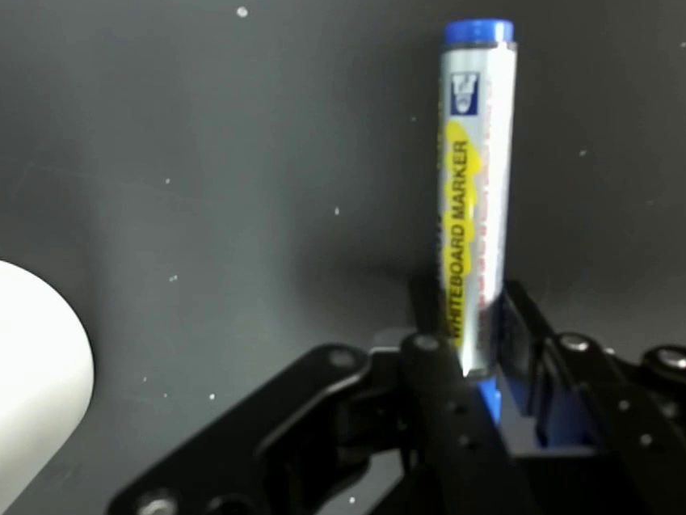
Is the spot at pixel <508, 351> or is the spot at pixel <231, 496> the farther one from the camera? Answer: The spot at pixel <508, 351>
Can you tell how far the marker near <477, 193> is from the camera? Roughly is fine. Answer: 146 millimetres
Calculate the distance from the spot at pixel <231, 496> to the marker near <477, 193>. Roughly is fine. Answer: 93 millimetres
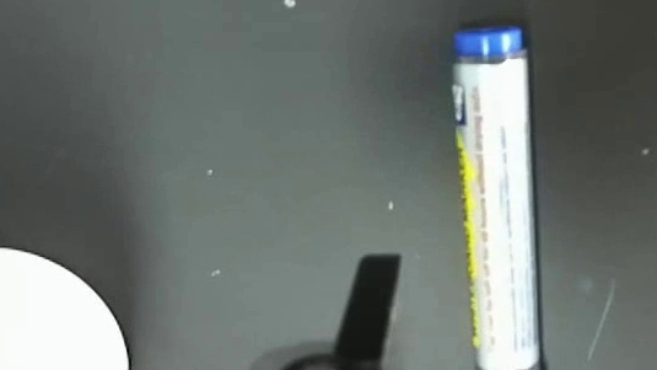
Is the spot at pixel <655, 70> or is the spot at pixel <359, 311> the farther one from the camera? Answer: The spot at pixel <655, 70>
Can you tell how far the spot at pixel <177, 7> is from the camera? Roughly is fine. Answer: 244 millimetres
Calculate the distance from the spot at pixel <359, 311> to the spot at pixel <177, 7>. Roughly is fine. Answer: 134 millimetres
